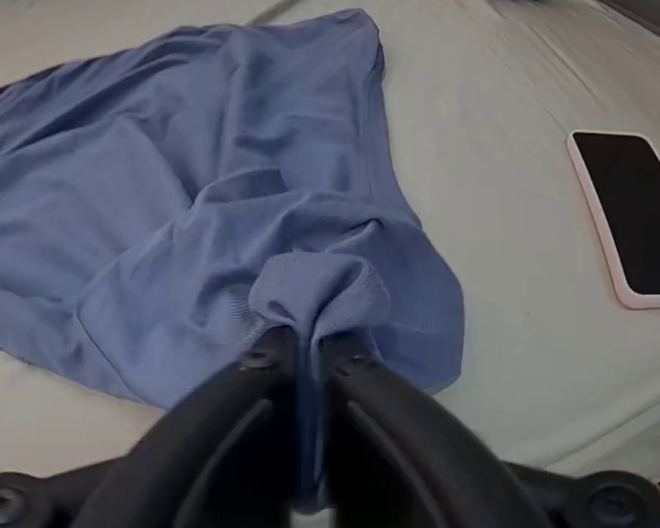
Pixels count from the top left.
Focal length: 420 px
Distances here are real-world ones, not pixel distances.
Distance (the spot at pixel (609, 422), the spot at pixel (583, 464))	2.4 centimetres
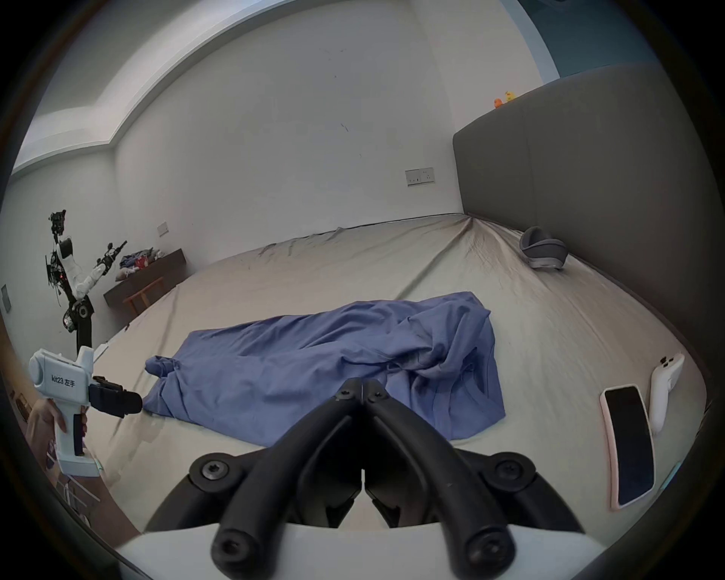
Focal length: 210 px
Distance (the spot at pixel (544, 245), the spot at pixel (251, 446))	64.0 centimetres
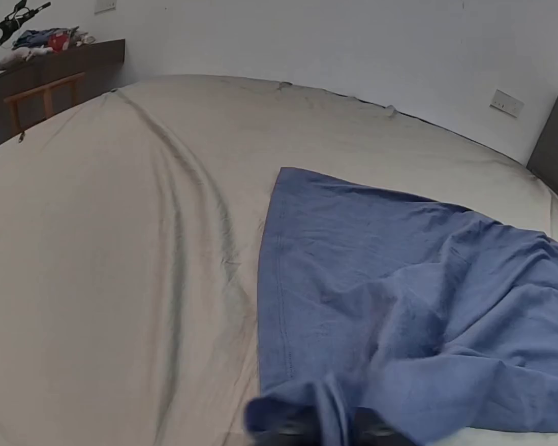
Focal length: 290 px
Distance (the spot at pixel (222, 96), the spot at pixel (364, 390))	96.5 centimetres
